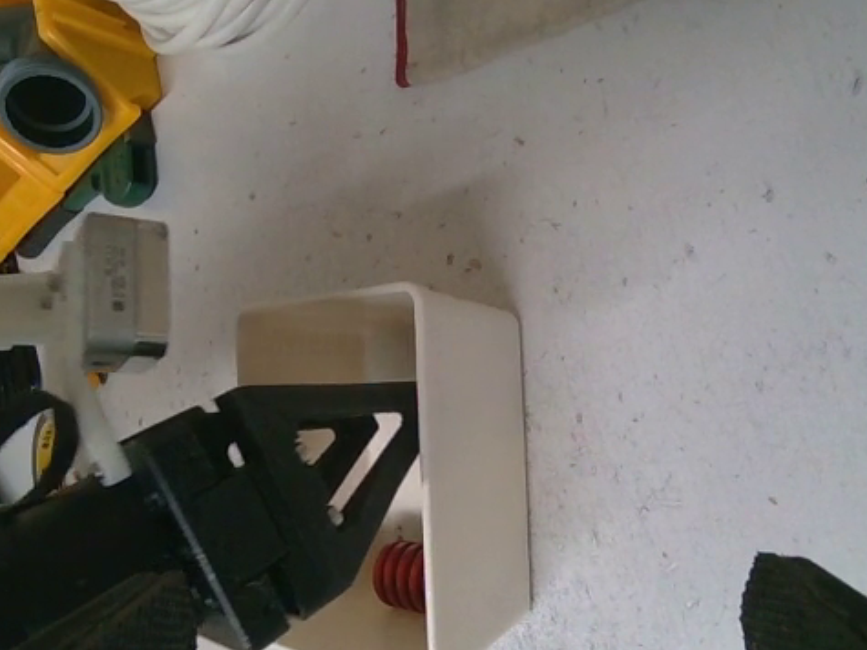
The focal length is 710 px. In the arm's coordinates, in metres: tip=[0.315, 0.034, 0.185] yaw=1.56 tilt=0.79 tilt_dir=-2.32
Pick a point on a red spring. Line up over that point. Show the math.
Red spring: at (398, 581)
Where the gripper would land: (780, 465)
Error right in the picture: about -0.140 m
Error up in the picture: about -0.054 m
Picture right, in the arm's axes = (cos(yaw), sin(yaw)) = (cos(1.56), sin(1.56)) = (0.011, 1.000)
Picture up, in the arm's axes = (-sin(yaw), cos(yaw)) = (-1.000, 0.011)
Move = error right * picture right + error up * picture up = -0.140 * (0.011, 1.000) + (-0.054) * (-1.000, 0.011) = (0.052, -0.141) m
Target = tip + move = (0.315, 0.034) + (0.052, -0.141) = (0.367, -0.107) m
Distance to move = sqrt(0.052^2 + (-0.141)^2) = 0.150 m
Already lined up (within 0.02 m)? 0.150 >= 0.02, so no
